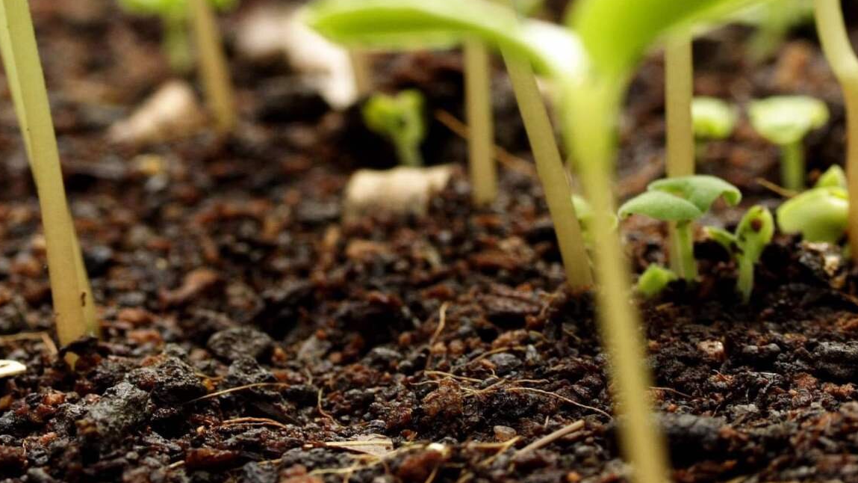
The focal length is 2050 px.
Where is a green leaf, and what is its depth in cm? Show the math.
Position in the image: (437, 23)
Edge pixels: (305, 6), (580, 46)
Size in pixels = sqrt((580 - 305)**2 + (46 - 6)**2) = 278 px
True size ~ 1.7 cm
Distance from the camera = focal length * true size / size in pixels = 2050 * 1.7 / 278 = 12.5 cm
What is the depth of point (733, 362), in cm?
15.9
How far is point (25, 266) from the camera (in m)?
0.188
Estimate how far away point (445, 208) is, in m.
0.192
